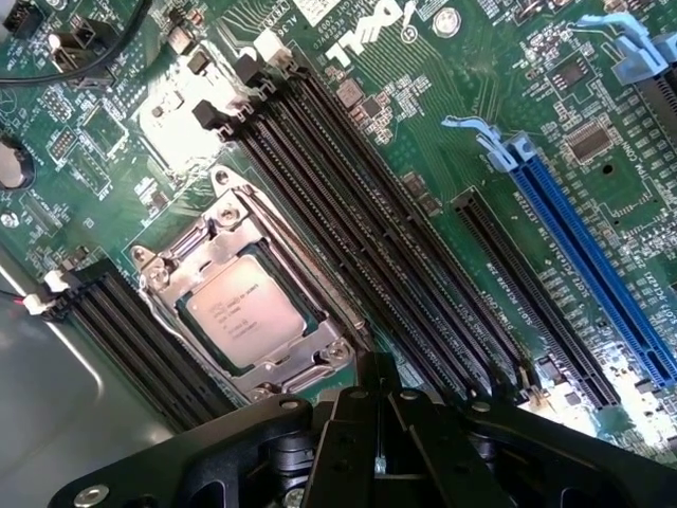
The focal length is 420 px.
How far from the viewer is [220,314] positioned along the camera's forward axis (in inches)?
6.75

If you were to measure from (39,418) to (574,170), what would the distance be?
228 mm

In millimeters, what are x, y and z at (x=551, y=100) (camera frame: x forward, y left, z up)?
(125, -65, 48)

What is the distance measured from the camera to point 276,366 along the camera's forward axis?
17.5cm

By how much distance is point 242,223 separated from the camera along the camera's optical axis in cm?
15.6

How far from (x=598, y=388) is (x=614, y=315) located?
0.095 feet

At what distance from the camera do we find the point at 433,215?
5.67 inches

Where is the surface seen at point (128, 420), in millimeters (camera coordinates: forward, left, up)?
(205, 104, -81)

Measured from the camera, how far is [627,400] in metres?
0.150

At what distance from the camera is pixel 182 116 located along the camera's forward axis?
6.13 inches

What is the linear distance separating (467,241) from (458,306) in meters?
0.024

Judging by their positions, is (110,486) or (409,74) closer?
(110,486)

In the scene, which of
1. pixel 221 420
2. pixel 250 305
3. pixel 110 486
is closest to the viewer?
pixel 110 486

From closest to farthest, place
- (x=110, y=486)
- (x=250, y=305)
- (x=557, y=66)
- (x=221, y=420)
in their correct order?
1. (x=110, y=486)
2. (x=221, y=420)
3. (x=557, y=66)
4. (x=250, y=305)

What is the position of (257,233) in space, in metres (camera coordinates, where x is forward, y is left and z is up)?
(0.155, 0.030, 0.009)

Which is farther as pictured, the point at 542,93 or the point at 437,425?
the point at 542,93

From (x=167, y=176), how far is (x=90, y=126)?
0.038 meters

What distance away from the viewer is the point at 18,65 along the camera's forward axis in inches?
6.55

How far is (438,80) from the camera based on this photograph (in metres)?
0.131

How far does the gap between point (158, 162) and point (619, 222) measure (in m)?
0.167

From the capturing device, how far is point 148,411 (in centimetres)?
21.4

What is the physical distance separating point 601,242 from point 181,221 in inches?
6.09

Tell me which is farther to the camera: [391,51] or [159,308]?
[159,308]
